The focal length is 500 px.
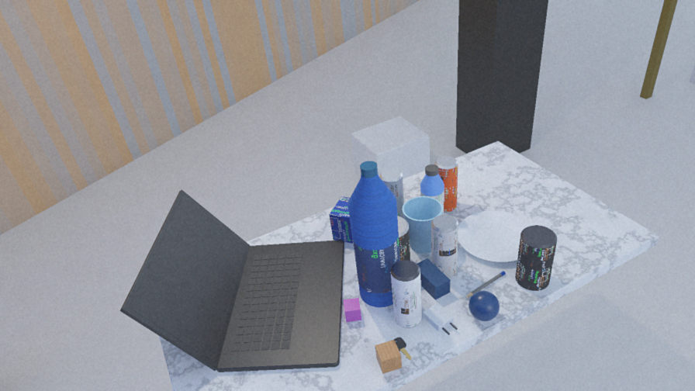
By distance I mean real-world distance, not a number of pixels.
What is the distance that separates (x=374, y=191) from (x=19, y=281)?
85.17 inches

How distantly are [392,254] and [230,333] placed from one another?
1.157ft

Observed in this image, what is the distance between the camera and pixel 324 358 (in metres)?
0.914

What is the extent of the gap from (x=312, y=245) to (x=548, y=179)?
24.79 inches

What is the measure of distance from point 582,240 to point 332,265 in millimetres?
549

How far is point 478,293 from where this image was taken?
3.094 feet

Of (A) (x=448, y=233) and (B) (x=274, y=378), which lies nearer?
(B) (x=274, y=378)

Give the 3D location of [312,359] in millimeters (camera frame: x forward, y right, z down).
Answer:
(914, -63, 297)

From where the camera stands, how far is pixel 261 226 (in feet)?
8.051

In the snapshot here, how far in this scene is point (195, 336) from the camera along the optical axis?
3.010 ft

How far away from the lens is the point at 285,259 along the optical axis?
113.7 cm

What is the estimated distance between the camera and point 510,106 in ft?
8.226

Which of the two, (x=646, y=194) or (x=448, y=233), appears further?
(x=646, y=194)

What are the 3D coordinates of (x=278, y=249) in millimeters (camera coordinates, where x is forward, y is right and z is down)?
(1168, -159, 125)

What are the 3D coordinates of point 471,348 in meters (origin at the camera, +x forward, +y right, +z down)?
(1.767, 0.437, 0.537)

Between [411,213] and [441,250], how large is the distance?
0.147 metres

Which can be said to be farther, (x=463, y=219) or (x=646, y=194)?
(x=646, y=194)

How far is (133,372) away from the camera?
183.8 cm

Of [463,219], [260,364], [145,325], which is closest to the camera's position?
[145,325]

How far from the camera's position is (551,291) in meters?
0.997

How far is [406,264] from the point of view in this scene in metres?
0.910

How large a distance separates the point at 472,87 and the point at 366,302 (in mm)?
1773

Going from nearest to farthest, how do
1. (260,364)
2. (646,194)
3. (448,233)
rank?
1. (260,364)
2. (448,233)
3. (646,194)
